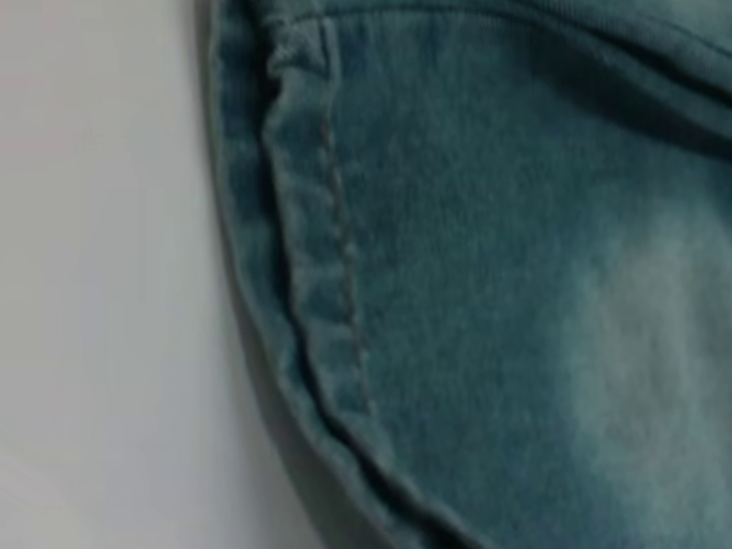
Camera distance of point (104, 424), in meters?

0.162 m or so.

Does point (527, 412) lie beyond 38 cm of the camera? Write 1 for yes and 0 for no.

0

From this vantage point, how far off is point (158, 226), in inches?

Roughly 7.0 in.

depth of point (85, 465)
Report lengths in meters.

0.159 m.

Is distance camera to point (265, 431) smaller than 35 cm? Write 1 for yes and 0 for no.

1

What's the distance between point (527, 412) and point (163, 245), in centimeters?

Best guess: 9.4 cm.

